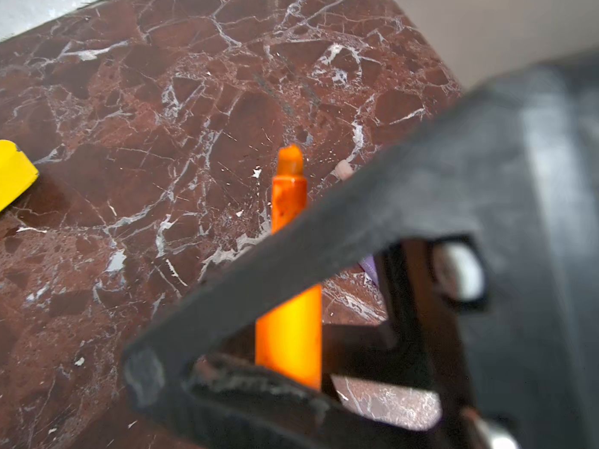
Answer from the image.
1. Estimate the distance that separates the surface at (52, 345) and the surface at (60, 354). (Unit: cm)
1.1 cm
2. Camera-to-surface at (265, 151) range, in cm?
32.9 cm
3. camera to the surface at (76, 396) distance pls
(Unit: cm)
21.9 cm
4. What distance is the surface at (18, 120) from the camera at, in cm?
31.8 cm
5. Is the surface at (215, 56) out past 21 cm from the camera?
Yes
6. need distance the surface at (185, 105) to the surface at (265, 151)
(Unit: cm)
11.9 cm
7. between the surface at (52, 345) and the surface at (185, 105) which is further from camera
The surface at (185, 105)
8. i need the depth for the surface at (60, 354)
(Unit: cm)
22.9 cm
